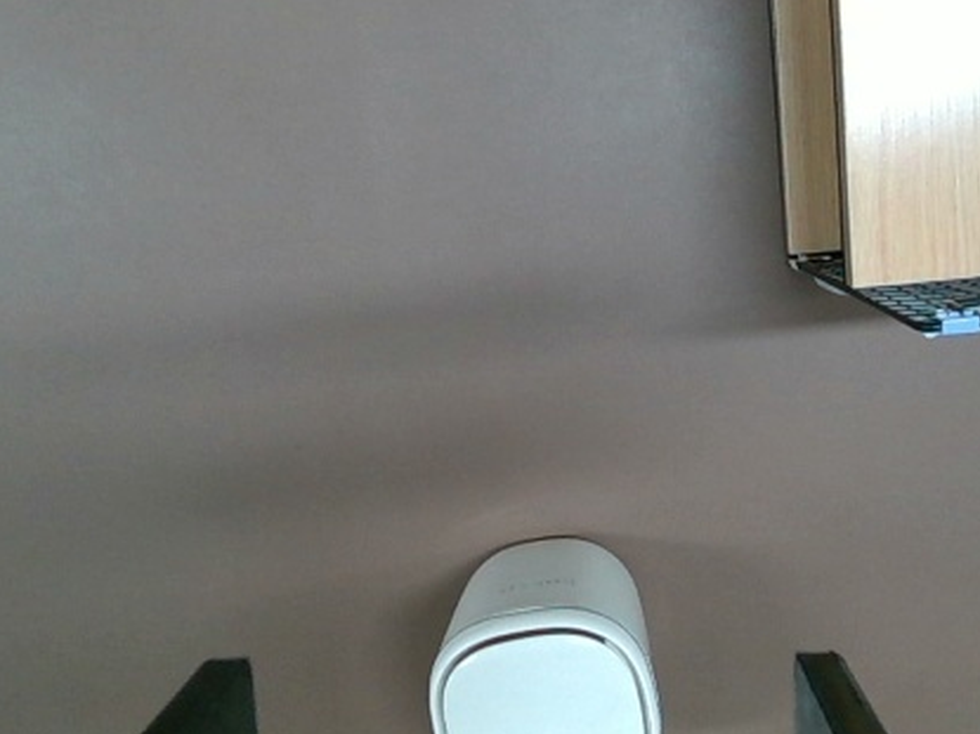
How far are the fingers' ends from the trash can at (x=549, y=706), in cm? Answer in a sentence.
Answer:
The trash can at (x=549, y=706) lies roughly 41.4 cm from the fingertips.
